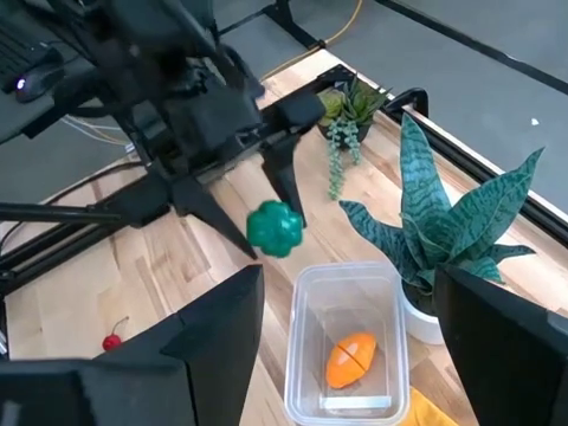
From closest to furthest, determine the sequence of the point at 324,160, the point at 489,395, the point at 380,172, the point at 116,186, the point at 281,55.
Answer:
the point at 489,395 < the point at 380,172 < the point at 324,160 < the point at 116,186 < the point at 281,55

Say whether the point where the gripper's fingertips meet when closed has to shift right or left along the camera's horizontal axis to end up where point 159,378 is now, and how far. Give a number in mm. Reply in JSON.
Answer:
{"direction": "left", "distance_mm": 37}

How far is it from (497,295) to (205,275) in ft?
1.79

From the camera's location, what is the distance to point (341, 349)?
17.72 inches

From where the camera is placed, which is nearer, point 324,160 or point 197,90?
point 197,90

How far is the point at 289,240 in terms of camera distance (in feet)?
1.08

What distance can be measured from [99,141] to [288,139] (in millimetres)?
2447

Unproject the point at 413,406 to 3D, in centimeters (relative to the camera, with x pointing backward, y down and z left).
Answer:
(-40.4, 21.1, -14.1)

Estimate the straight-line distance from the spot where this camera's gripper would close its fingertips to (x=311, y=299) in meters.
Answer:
0.39

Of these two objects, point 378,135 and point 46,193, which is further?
point 46,193

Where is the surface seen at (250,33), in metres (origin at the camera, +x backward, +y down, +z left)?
(-2.785, -1.293, 0.236)

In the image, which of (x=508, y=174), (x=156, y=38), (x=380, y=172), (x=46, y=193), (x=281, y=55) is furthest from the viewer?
(x=281, y=55)

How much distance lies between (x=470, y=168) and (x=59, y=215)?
0.65 m

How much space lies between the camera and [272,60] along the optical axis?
8.247 ft

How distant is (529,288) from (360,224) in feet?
0.90

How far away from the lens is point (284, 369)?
0.48m

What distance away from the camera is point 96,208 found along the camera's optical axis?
0.67 metres

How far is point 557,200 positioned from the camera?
4.670 ft

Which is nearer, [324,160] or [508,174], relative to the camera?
[508,174]

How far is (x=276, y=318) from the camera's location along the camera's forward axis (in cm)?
52.0

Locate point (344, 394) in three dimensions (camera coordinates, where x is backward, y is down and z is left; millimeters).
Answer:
(-442, 212, -72)

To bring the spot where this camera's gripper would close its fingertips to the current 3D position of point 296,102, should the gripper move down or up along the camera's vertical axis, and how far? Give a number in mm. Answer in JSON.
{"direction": "up", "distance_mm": 117}

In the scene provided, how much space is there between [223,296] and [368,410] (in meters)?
0.41

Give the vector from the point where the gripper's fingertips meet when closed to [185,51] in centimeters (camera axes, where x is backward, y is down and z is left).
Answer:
(-18.4, -13.9, 9.3)

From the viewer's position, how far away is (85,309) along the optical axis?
61.3 cm

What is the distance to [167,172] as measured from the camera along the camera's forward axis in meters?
0.30

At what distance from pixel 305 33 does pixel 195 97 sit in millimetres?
2578
